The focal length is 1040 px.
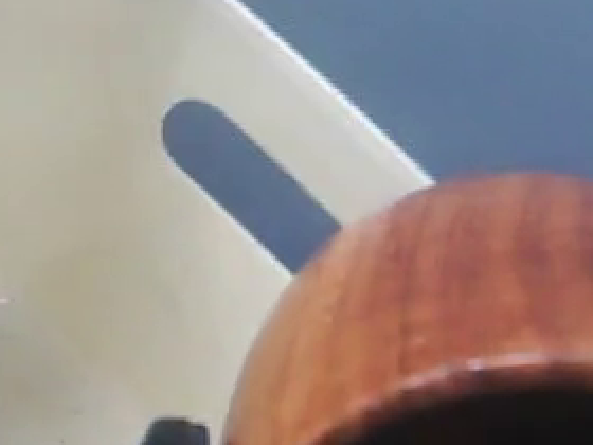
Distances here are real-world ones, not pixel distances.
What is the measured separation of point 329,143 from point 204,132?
7.6 centimetres

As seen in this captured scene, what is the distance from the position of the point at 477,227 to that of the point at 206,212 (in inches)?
6.58

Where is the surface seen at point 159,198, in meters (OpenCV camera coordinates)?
(-0.036, -0.006, 0.273)

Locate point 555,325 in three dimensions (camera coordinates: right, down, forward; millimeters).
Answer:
(21, 8, 87)

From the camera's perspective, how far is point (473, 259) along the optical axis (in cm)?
9.9

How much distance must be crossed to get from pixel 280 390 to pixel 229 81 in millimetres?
154

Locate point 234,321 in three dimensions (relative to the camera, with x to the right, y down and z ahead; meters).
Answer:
(-0.017, 0.026, 0.276)

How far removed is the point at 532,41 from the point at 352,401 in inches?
15.67

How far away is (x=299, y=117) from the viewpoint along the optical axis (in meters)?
0.24

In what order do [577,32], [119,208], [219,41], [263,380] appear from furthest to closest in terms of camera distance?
1. [577,32]
2. [119,208]
3. [219,41]
4. [263,380]

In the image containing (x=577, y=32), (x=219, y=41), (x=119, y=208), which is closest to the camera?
(x=219, y=41)

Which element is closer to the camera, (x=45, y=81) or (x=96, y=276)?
(x=45, y=81)

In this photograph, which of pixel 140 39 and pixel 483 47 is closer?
pixel 140 39

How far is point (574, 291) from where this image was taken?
9.2 cm

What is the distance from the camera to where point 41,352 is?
1.017 ft

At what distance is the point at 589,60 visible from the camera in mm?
457

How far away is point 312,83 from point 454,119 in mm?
268

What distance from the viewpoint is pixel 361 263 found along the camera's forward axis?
107mm

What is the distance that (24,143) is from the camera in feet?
0.87

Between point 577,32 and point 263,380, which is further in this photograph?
point 577,32

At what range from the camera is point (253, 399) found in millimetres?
103

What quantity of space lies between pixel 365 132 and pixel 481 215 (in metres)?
0.13

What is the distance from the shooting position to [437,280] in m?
0.10
